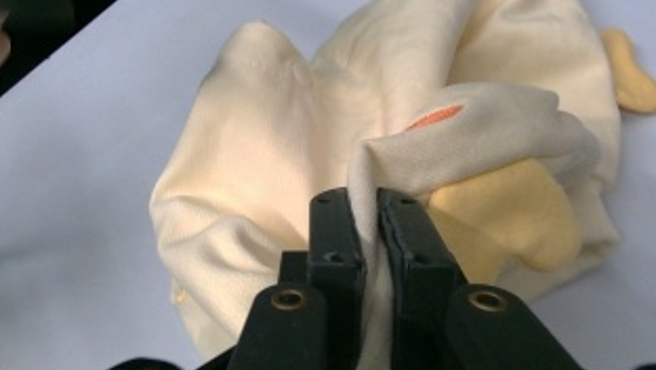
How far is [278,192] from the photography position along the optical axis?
0.447 ft

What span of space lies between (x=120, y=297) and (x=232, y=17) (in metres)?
0.24

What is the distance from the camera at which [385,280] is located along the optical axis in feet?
0.28

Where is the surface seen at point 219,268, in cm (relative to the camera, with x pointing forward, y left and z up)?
(11.5, 2.8, -2.1)

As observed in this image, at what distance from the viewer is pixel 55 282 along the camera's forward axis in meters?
0.30

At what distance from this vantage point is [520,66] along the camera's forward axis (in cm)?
19.9

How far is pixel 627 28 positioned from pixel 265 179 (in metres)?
0.21

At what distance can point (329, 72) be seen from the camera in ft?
0.66

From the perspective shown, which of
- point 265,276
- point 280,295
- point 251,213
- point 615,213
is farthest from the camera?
point 615,213

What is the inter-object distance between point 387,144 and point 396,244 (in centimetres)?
3.7

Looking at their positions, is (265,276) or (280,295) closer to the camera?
(280,295)

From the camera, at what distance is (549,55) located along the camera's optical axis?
0.20 meters

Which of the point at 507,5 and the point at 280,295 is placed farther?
the point at 507,5

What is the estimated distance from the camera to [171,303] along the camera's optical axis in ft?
0.84

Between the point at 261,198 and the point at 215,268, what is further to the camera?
the point at 261,198

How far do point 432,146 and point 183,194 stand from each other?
0.274 feet

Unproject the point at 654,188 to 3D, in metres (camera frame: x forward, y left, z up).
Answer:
(0.194, -0.137, -0.001)

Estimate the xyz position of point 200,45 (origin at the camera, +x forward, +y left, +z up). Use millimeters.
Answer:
(378, 106, 116)

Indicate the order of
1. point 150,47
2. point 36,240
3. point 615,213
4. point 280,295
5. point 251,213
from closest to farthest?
1. point 280,295
2. point 251,213
3. point 615,213
4. point 36,240
5. point 150,47

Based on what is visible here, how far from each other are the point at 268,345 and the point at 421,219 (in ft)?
0.14

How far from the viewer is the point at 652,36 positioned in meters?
0.23

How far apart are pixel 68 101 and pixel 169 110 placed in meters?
0.13

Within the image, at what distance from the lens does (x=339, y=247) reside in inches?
3.18
